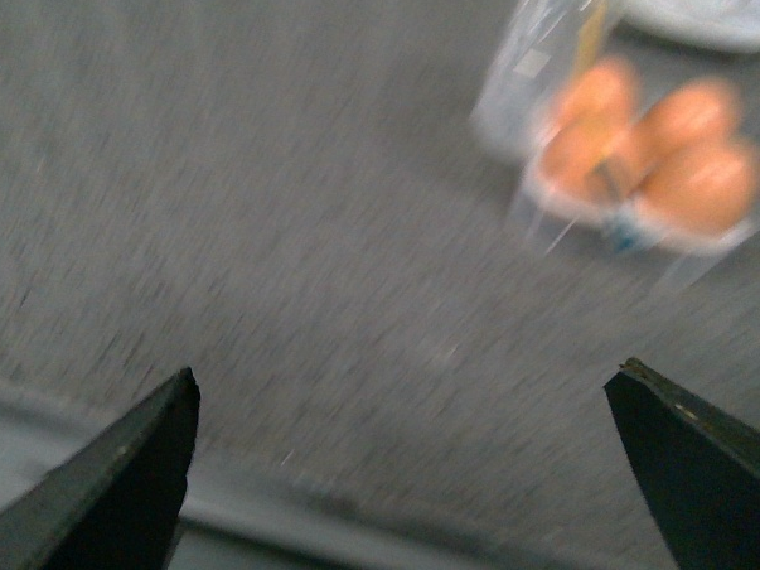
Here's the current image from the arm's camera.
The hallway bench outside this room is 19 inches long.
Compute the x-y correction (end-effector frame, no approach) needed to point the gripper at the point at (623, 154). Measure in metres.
0.102 metres right, 0.009 metres up
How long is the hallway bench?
The hallway bench is 19 inches long.
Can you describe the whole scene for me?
A dark grey, speckled surface fills most of the blurred view, with a lighter grey edge running along the lower left. At the upper right, rounded orange-brown objects that look like eggs sit in a clear container, next to another see-through item and part of a pale, rounded object. Two dark gripper fingers reach in from the bottom corners.
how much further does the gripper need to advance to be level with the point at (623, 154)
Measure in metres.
0.127 metres
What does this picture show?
It is a blurry view of a dark grey surface with some orange-brown, egg-like objects in a clear container near the top right, and two dark gripper fingers at the bottom.
